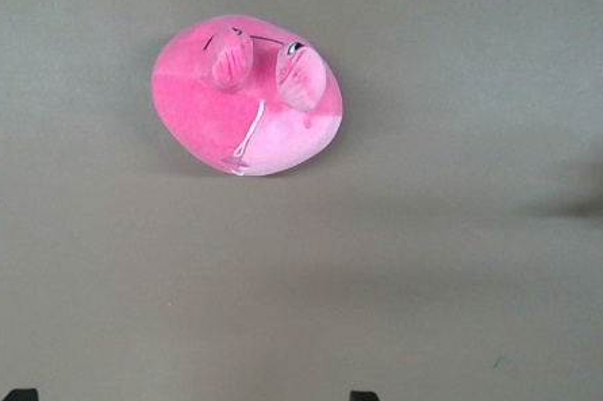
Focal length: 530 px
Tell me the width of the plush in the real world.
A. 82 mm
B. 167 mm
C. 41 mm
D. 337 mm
B

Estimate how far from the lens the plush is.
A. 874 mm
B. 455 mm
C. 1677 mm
B

